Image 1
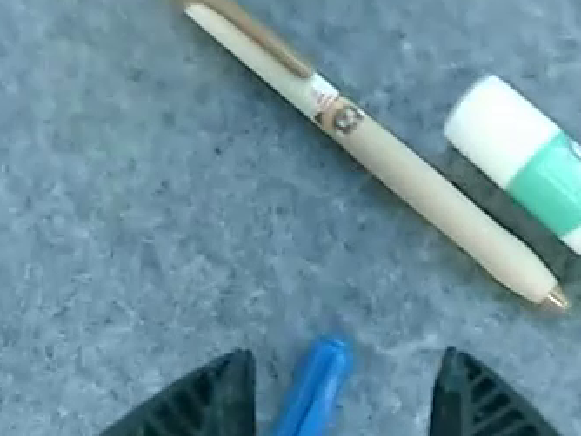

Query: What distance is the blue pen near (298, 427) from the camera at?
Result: 19 cm.
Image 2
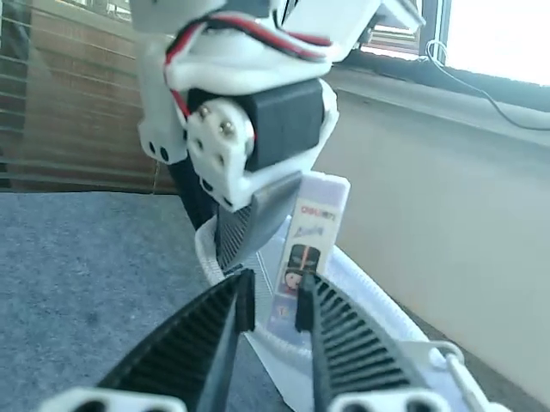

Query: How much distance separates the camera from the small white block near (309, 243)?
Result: 15 cm.
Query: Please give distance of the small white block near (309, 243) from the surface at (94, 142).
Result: 60 cm.
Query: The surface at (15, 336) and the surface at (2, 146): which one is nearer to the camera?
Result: The surface at (15, 336).
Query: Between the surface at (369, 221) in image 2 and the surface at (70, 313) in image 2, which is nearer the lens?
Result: The surface at (70, 313) in image 2.
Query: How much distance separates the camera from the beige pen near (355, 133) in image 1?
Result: 20 cm.
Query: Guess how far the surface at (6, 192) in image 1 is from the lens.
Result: 23 cm.
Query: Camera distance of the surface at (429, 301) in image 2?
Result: 50 cm.
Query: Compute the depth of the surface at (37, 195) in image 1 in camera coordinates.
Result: 22 cm.
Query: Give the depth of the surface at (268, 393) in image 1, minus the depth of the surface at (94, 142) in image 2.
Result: -44 cm.
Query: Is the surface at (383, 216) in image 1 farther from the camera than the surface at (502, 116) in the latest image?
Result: No.
